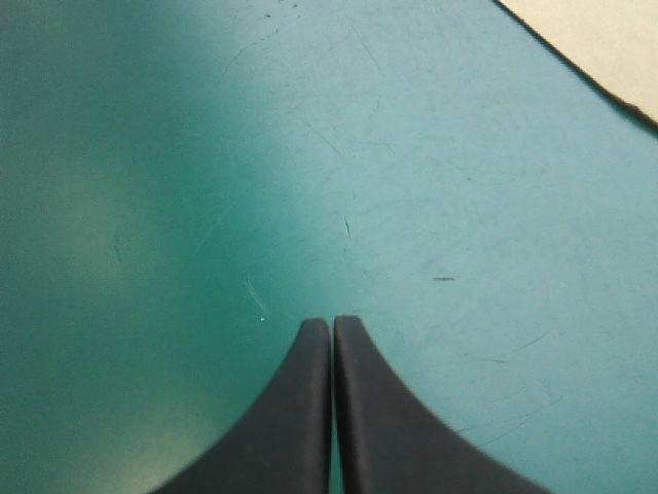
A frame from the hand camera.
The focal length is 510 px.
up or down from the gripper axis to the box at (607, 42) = up
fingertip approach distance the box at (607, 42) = 17.3 cm
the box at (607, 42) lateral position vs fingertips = 14.3 cm right
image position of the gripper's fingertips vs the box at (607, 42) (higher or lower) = lower
